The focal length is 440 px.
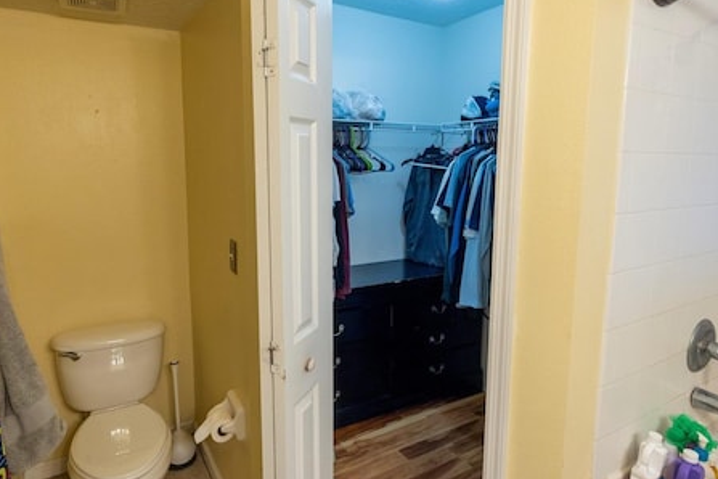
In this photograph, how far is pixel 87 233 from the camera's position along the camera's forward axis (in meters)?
1.97

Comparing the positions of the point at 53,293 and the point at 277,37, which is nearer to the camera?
the point at 277,37

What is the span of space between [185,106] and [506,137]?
159cm

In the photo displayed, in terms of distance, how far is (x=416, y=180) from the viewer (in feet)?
9.31

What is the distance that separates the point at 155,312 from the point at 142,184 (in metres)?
0.64

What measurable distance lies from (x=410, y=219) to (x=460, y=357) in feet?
2.97

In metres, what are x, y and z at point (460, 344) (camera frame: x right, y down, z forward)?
(0.61, 0.63, 2.79)

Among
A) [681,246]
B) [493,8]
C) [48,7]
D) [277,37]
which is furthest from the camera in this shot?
[493,8]

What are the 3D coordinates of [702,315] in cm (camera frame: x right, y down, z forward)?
(98, 21, 134)

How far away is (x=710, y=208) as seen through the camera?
1.28 m

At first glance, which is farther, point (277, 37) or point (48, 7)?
point (48, 7)

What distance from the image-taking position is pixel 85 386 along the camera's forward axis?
6.24 feet

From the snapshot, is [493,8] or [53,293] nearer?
[53,293]

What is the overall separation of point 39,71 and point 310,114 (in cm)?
143

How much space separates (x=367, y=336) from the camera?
2442 millimetres

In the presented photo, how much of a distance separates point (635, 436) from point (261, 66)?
4.36 feet

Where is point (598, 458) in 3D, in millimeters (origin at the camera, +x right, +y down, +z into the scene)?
(576, 528, 1144)

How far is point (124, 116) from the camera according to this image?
1958mm

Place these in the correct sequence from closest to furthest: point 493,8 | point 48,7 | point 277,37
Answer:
point 277,37, point 48,7, point 493,8

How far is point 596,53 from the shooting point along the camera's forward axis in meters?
0.91

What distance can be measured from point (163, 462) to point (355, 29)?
8.13 feet

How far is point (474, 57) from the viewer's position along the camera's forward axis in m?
2.86

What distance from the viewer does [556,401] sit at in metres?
1.07
